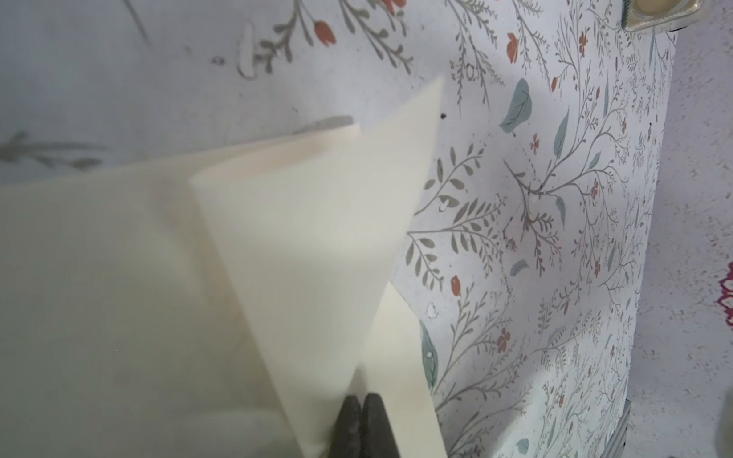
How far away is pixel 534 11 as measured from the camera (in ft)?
0.502

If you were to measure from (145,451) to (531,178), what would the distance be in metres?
0.189

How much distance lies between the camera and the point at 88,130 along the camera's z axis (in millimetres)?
52

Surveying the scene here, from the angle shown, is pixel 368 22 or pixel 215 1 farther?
pixel 368 22

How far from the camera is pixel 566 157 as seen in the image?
0.201m

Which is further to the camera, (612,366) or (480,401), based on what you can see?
(612,366)

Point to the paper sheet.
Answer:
(311, 253)

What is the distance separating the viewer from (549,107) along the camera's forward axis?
6.90 inches

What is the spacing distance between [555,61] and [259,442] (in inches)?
8.61

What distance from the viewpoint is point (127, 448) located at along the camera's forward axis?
5.8 centimetres

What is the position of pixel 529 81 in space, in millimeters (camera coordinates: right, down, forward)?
(83, -70, 157)

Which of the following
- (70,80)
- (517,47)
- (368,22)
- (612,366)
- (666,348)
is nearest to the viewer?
(70,80)

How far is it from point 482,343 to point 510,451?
9.5cm

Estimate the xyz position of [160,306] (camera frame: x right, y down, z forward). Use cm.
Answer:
(-4.2, 1.5, 6.0)

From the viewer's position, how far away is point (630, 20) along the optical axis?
0.813ft

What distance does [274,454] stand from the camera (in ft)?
0.264

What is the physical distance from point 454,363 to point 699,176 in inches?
22.04

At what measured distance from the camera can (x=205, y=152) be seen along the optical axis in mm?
64
